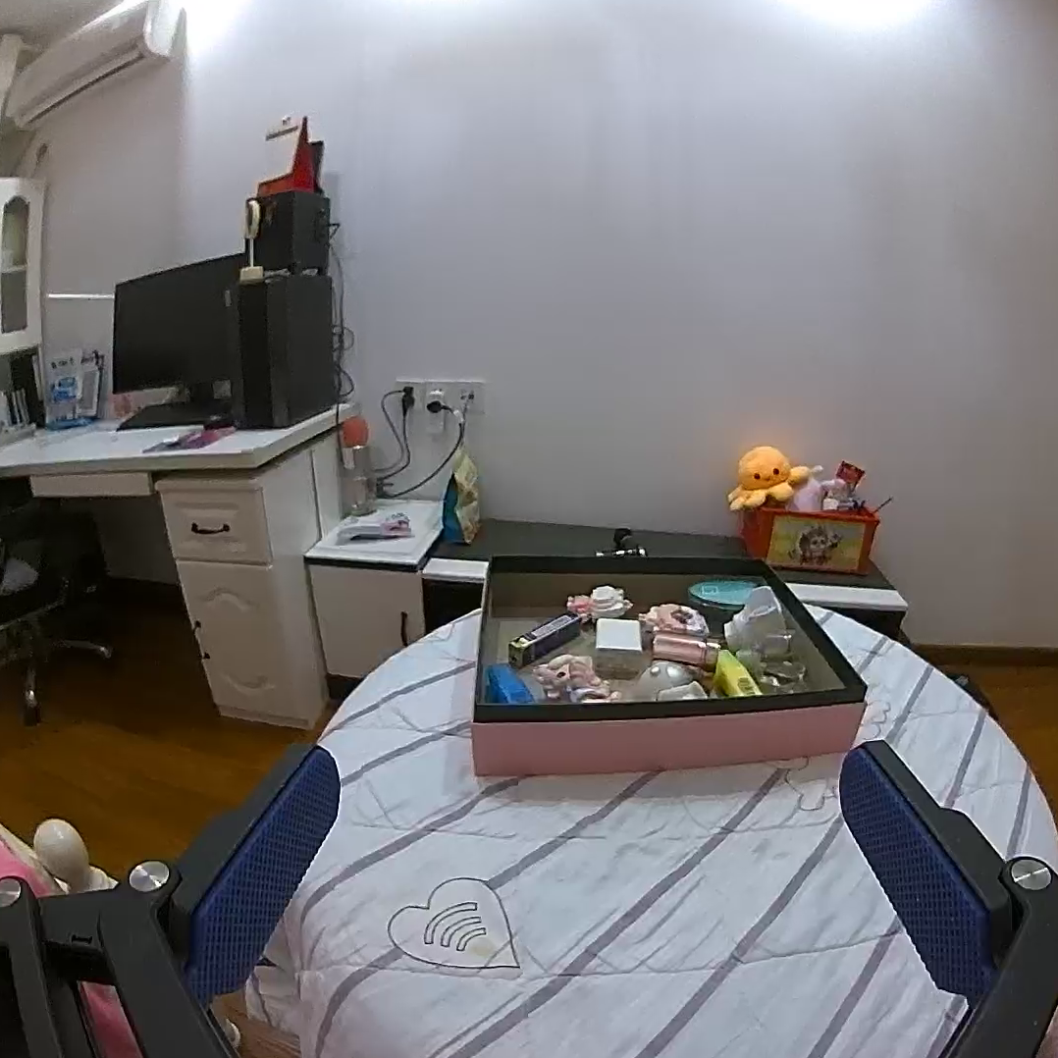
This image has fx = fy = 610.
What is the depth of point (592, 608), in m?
0.559
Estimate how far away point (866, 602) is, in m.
1.330
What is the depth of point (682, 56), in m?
1.144
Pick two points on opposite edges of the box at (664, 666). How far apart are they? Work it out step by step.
Actual size ≈ 29.3 cm
Opposite edges: (478, 666), (851, 666)
Size in pixels = 851 − 478 = 373 px
